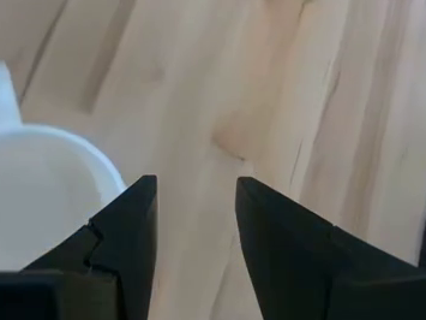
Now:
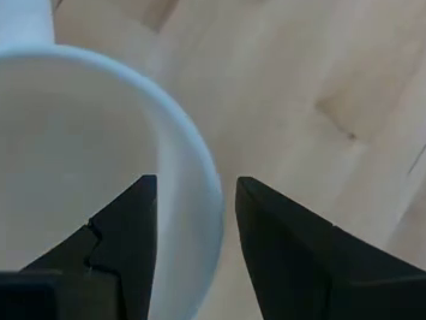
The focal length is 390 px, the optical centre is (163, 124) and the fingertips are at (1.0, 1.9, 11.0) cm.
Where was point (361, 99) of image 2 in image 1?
[244, 130]
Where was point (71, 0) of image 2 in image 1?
[30, 96]
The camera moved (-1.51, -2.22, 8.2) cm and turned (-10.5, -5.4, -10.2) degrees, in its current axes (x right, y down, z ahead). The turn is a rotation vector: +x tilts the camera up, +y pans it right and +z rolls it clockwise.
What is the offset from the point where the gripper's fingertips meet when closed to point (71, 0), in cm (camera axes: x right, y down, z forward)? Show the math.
Same point in image 1: (30, 96)
Lens distortion: small
With the camera's turn undone = (30, 96) rotated by (10.5, 5.4, 10.2) degrees = (79, 4)
Shift in x = 79 - 71 = 8 px, too small to triangulate
Depth ≈ 16.7 cm
Right of the camera = (x - centre x) × depth / focal length = (71 - 163) × 16.7 / 390 = -3.9 cm
Down from the camera = (y - centre y) × depth / focal length = (0 - 124) × 16.7 / 390 = -5.3 cm
Offset = (right, down, depth) - fingertips = (-3.9, -5.3, 16.7) - (1.0, 1.9, 11.0) = (-4.9, -7.2, 5.7) cm
Would closing now pinch that exact spot? no
